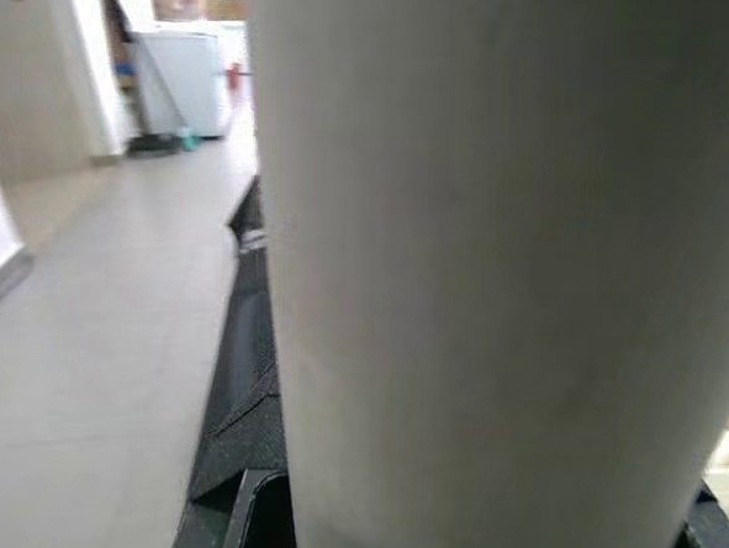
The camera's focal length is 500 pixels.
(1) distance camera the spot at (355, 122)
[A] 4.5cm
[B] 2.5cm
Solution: A
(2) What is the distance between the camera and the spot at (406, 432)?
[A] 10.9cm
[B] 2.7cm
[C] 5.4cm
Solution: C
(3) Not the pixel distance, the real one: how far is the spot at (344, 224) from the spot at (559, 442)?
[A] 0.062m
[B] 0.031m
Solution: B
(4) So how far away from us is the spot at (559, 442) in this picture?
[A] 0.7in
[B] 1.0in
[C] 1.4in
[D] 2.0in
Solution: D
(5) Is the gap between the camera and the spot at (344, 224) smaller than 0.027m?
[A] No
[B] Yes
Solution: A
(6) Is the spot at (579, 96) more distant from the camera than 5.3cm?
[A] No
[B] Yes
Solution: A
